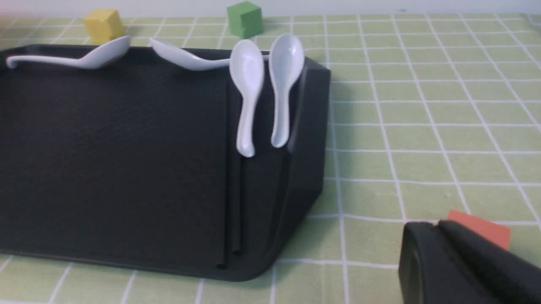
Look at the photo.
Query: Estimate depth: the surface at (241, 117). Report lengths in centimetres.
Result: 36.6 centimetres
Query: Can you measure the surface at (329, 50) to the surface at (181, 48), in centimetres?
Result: 18.7 centimetres
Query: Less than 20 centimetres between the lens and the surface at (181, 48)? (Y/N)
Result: N
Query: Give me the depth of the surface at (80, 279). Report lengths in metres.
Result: 0.267 metres
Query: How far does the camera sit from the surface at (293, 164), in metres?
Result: 0.297 metres
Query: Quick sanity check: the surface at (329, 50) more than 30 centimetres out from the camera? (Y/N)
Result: Y
